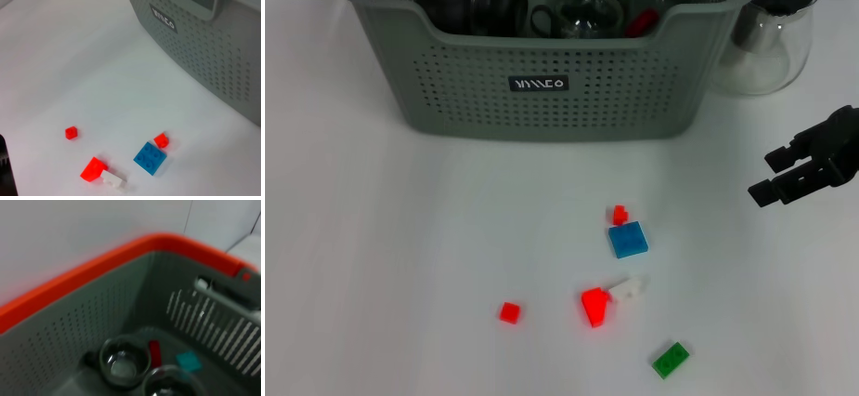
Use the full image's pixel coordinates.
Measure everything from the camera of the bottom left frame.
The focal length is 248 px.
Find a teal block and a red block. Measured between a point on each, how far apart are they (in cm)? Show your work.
Teal block: at (188, 360), depth ≈ 39.7 cm
Red block: at (155, 353), depth ≈ 40.2 cm
Offset in the image plane ≈ 5.4 cm
Depth offset = 40.2 - 39.7 = 0.5 cm
Straight-line distance = √(offset in the image plane² + depth offset²) = √(5.4² + 0.5²) = 5.4 cm
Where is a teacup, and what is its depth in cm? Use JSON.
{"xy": [122, 364], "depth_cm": 39.6}
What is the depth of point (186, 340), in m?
0.42
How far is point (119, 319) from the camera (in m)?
0.38
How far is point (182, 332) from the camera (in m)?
0.41
